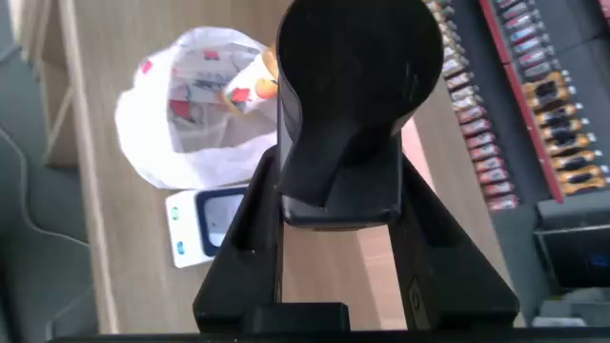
Prompt: Which one's further back, the bottle at (250,85) or pixel (353,290)?
Response: My answer is pixel (353,290).

Prompt: If I'm looking through this camera, how far away is pixel (138,215)?
Response: The depth is 39.4cm.

Prompt: What's the distance from my viewpoint to pixel (487,308)?
Response: Its depth is about 6.4cm.

Prompt: I want to know how far pixel (549,80) is from the camera.
Response: Maybe 159.9cm.

Prompt: Let me know the depth of pixel (30,295).
Response: Approximately 79.3cm.

Prompt: How long would a straight line from pixel (30,295) to the bottle at (250,85) be?
Response: Somewhere around 84.2cm.

